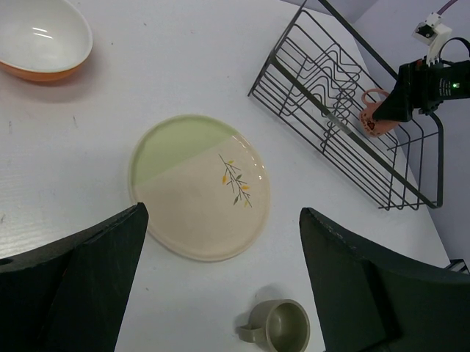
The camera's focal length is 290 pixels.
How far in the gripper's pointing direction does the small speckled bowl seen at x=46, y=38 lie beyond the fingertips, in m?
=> Around 0.269m
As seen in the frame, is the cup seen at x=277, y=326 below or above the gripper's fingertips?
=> Below
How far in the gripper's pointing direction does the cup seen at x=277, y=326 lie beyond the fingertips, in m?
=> Around 0.009m
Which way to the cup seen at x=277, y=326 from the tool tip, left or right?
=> Right
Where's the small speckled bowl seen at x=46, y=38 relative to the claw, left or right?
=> Left
